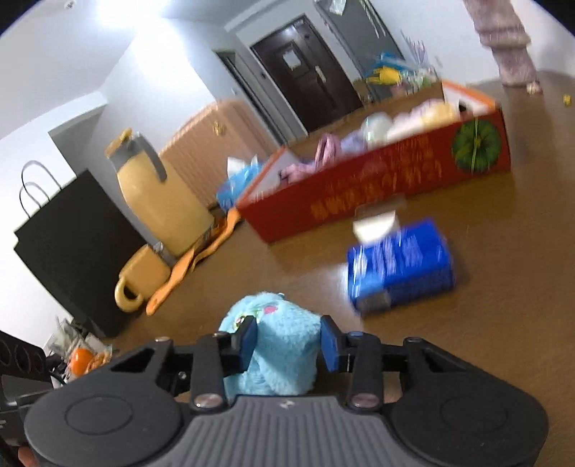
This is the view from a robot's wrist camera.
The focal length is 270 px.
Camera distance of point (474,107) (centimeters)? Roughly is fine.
22 cm
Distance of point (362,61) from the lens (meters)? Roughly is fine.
2.20 m
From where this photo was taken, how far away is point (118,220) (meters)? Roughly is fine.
0.54 m
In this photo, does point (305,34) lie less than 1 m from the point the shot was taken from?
no
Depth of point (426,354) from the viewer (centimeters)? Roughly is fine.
8 cm
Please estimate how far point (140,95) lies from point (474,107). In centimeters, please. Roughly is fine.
348 cm
